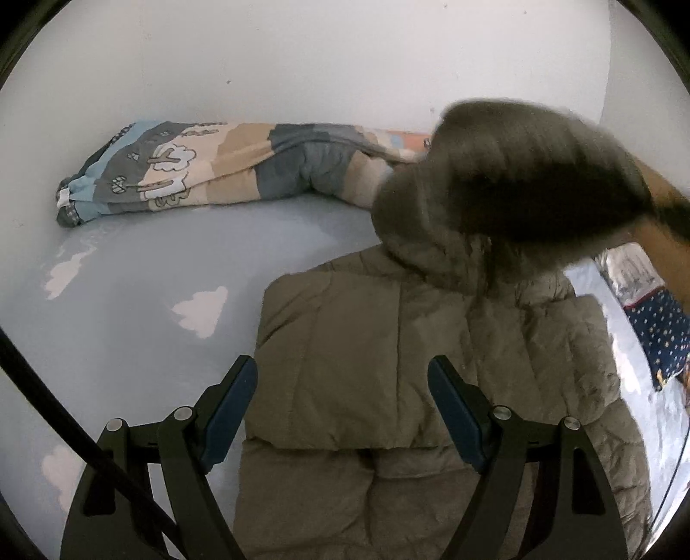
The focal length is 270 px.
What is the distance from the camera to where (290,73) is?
0.68m

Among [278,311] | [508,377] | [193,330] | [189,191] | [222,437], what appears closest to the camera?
[222,437]

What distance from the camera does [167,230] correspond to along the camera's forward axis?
43.0cm

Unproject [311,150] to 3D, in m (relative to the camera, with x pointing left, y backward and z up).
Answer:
(0.062, -0.470, 0.270)

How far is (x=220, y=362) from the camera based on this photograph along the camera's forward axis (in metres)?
0.26

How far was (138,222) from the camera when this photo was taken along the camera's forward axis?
0.45m

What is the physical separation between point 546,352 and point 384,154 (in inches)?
18.44

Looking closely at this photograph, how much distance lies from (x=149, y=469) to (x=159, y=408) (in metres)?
0.07

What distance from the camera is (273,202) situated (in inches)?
20.67

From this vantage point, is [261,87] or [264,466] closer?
[264,466]

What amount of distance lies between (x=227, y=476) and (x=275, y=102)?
1.01 meters

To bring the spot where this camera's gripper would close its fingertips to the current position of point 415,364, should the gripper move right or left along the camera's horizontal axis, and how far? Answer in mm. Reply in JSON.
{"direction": "right", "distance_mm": 56}

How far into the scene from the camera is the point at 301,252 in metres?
0.41

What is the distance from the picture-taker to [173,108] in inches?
27.34

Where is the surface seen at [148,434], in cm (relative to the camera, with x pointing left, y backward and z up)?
(6.2, -5.8, -4.7)

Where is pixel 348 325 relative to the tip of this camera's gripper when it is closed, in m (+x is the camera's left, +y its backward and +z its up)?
(-0.005, -0.092, 0.003)

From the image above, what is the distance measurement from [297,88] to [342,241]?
686mm

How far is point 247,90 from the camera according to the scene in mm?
705

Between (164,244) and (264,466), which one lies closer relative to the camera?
(264,466)

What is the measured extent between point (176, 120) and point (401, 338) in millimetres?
1113

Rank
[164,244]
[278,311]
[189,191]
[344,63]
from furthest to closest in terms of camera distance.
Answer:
[344,63], [189,191], [164,244], [278,311]

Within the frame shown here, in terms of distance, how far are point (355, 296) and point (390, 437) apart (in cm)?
13.3

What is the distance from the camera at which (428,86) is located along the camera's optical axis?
69.8cm

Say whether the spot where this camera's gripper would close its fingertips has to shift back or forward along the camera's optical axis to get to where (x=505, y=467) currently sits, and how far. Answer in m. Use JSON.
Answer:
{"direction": "back", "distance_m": 0.084}

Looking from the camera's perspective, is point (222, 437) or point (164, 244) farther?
point (164, 244)

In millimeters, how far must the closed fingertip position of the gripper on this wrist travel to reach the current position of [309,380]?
69

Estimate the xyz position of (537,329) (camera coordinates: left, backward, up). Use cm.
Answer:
(-21.8, -23.7, -4.7)
